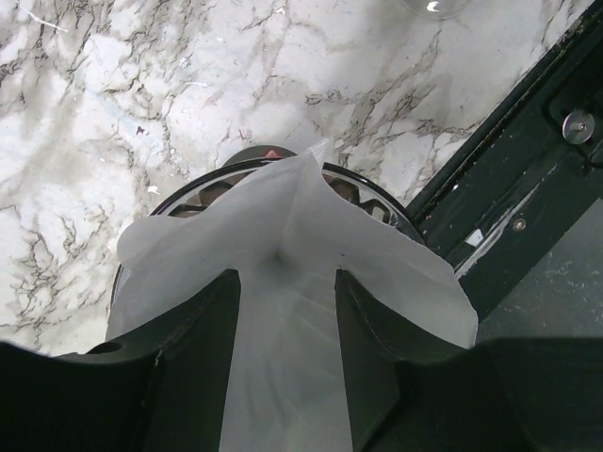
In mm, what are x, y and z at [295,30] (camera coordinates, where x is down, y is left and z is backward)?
(-153, 7, -281)

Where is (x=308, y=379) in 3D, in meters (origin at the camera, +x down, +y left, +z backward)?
(0.064, -0.002, -0.158)

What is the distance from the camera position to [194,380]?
8.7 cm

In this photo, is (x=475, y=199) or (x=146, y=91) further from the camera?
(x=475, y=199)

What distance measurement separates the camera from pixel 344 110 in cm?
30.2

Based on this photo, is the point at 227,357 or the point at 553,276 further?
the point at 553,276

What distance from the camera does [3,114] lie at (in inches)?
10.73

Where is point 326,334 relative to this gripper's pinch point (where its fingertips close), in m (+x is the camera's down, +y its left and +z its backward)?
(0.029, -0.017, -0.020)

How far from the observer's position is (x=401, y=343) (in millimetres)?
76

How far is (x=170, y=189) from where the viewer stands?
0.990 feet

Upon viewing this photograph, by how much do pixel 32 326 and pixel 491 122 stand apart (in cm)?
44.0

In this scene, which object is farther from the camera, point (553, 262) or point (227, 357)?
point (553, 262)

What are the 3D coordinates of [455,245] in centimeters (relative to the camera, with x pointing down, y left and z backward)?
(1.4, -14.3, -34.9)

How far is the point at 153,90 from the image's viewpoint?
11.05 inches

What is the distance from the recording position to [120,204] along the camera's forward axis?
30.1 cm

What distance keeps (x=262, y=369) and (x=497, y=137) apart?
0.290m

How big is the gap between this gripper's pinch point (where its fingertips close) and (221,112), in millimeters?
190

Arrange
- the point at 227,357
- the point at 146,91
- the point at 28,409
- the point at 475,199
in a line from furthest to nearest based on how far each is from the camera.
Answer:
the point at 475,199 → the point at 146,91 → the point at 227,357 → the point at 28,409

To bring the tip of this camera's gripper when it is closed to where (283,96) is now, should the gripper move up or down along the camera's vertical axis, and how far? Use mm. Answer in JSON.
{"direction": "up", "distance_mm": 126}

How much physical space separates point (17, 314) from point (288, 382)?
0.945 feet

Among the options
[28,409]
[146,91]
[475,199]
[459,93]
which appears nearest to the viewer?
[28,409]

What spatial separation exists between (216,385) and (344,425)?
5.9 centimetres

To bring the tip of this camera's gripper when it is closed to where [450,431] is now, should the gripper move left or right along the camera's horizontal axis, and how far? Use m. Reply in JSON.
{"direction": "right", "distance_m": 0.024}

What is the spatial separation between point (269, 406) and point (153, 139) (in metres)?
0.227

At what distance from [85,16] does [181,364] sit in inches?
11.45

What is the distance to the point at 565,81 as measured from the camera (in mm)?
316

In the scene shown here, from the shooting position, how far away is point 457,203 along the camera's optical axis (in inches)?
13.32
